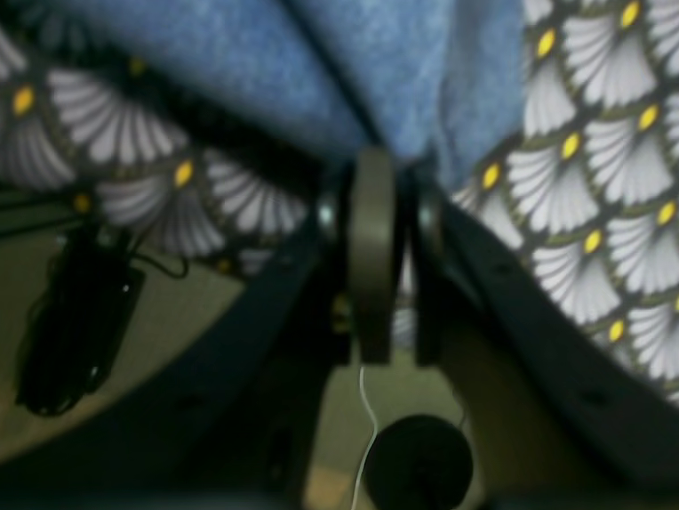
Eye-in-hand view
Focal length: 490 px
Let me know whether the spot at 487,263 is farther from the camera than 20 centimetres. No.
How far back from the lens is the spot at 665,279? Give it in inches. 5.7 inches.
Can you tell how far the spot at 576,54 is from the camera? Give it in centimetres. 13.1 centimetres.
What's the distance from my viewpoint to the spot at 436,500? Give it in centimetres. 96.9 centimetres.
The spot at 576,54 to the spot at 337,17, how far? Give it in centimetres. 7.5 centimetres.
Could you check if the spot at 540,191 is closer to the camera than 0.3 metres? Yes.
